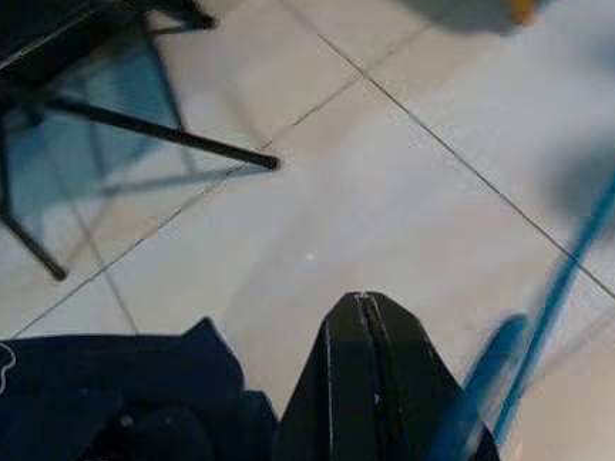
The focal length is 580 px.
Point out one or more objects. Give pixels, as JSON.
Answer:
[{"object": "blue hanger", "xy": [574, 259]}]

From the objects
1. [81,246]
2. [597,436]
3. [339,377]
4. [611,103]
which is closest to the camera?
[339,377]

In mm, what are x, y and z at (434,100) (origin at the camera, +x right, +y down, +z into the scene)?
(216, -220, 971)

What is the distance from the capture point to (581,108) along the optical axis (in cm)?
88.4

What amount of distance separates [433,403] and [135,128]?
0.827 meters

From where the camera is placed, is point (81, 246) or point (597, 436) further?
point (81, 246)

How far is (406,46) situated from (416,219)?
1.154 feet

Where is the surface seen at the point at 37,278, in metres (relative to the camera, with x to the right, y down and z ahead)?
(-0.498, 0.089, 1.069)

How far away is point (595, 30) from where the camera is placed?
3.056 ft

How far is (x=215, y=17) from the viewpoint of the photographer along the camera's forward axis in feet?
3.988

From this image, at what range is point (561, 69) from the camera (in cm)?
92.1

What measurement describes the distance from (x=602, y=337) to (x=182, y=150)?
2.538 ft

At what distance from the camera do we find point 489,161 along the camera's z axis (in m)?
0.894

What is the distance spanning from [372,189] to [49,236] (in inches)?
24.73

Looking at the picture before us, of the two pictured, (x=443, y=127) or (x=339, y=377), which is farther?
(x=443, y=127)

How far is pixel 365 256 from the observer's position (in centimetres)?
88.6

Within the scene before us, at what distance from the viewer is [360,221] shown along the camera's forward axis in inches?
36.00

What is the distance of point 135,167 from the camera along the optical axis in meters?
1.113
